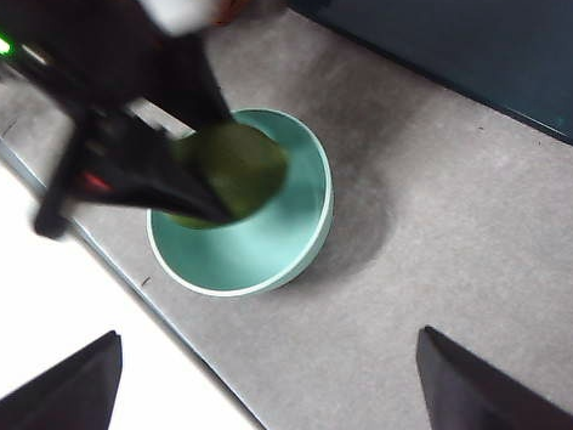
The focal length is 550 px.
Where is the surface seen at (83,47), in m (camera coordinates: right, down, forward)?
(-0.072, -0.060, 0.193)

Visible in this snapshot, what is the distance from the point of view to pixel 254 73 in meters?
0.42

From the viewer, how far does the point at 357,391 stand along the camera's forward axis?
32.0 centimetres

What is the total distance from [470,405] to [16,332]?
0.40 m

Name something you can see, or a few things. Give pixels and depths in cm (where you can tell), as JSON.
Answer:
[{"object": "avocado", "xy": [232, 168], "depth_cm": 27.0}, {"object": "teal bowl", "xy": [296, 248]}]

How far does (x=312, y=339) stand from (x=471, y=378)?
0.811ft

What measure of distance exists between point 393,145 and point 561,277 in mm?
127

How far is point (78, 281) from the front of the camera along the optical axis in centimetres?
41.2

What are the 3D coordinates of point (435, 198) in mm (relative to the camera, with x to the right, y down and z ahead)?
(92, -10, 342)

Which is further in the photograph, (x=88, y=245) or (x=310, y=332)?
(x=88, y=245)

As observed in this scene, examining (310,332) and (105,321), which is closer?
(310,332)

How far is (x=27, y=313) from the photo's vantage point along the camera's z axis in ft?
1.37

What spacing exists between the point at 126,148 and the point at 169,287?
0.18 m

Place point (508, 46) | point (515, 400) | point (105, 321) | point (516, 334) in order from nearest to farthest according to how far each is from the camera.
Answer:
1. point (515, 400)
2. point (516, 334)
3. point (508, 46)
4. point (105, 321)

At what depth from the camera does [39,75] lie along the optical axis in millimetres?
196

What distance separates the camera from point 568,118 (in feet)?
1.07

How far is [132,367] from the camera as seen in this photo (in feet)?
1.22

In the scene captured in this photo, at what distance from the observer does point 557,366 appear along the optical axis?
0.29m
